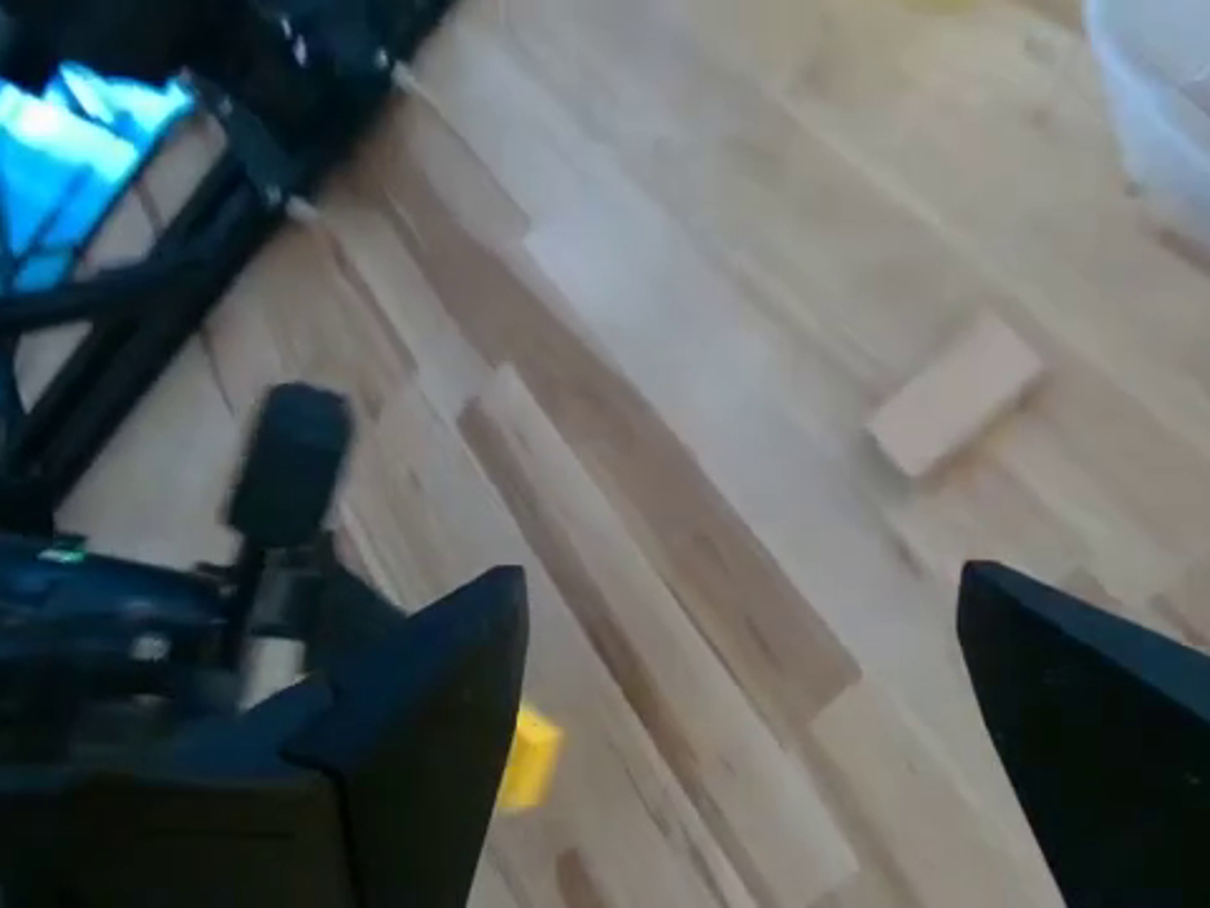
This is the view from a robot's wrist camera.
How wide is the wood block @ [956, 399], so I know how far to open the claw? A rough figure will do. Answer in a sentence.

To grasp the wood block @ [956, 399], the gripper must open about 0.03 m.

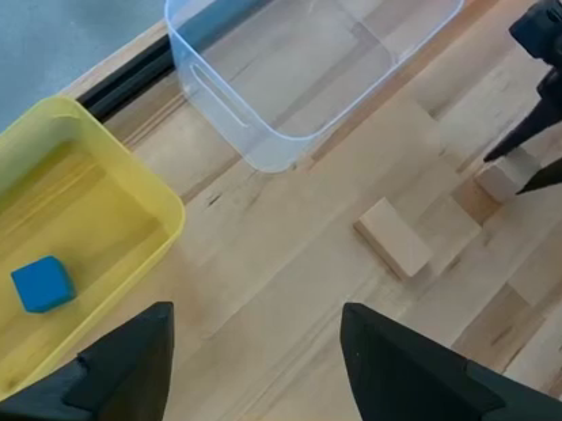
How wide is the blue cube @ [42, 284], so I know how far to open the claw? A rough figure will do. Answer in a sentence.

To grasp the blue cube @ [42, 284], the gripper must open about 0.03 m.

